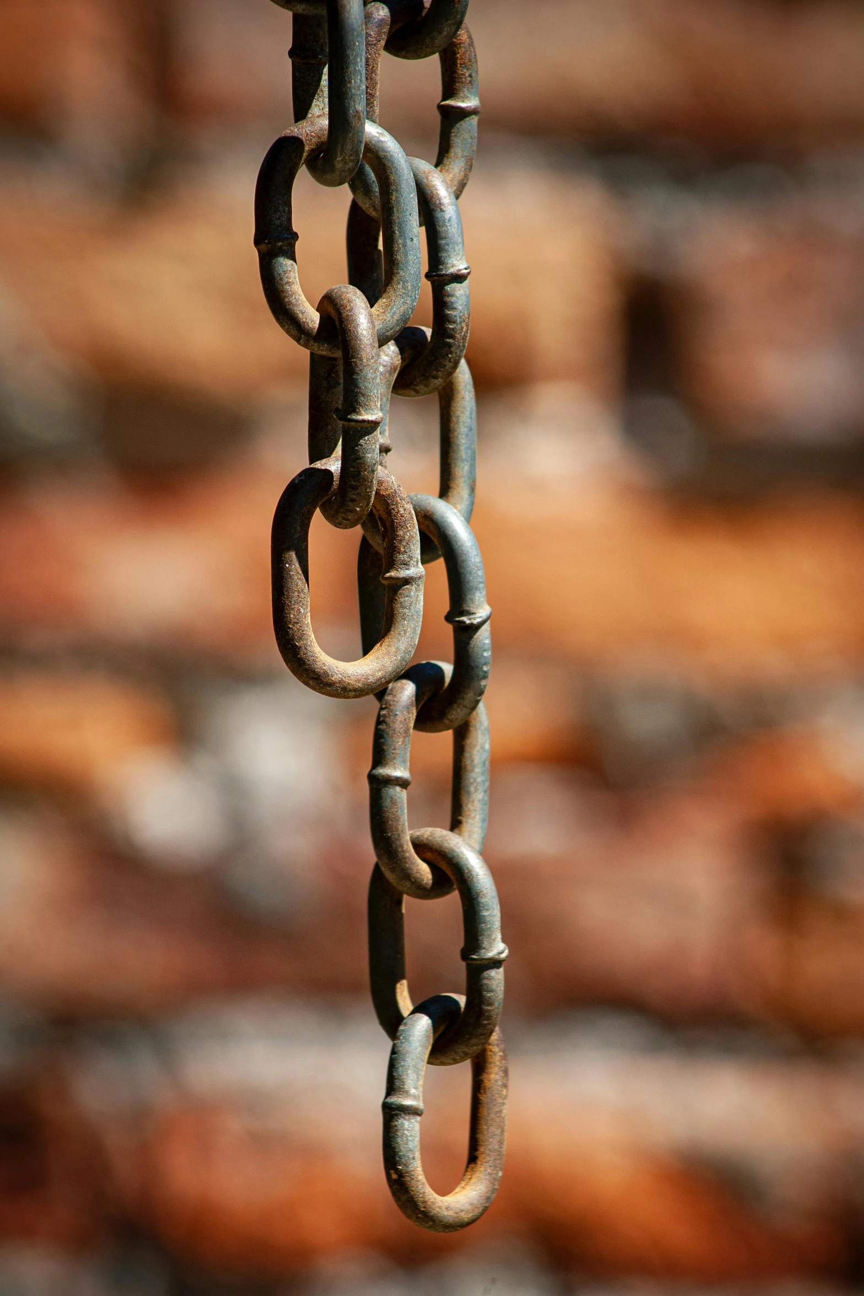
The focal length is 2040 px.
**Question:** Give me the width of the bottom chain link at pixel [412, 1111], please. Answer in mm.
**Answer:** 21

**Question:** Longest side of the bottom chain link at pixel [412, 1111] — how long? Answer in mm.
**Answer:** 41

